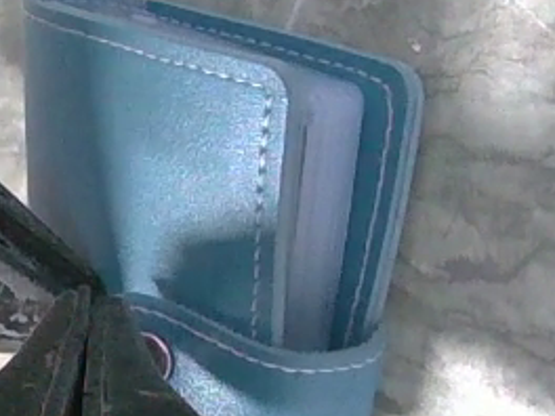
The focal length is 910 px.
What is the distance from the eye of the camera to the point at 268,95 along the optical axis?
0.415 ft

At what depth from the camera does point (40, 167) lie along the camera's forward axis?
0.559ft

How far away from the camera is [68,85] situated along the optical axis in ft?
0.516

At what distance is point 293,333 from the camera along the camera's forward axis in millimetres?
145

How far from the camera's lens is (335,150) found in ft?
0.455

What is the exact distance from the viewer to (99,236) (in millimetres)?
162

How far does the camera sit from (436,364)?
6.03 inches

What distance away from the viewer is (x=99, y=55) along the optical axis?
149 millimetres

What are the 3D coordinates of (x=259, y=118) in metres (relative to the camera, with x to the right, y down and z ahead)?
(-0.003, -0.013, 0.129)

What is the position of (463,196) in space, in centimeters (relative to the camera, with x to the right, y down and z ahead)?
(2.7, -0.2, 14.2)

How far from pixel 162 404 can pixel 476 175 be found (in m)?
0.066

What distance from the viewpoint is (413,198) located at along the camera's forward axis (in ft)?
0.485

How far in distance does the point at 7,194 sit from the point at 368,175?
2.47 inches

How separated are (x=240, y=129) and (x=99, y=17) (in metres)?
0.037

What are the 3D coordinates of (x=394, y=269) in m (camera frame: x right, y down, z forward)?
(0.018, 0.010, 0.153)

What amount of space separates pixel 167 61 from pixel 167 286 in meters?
0.039
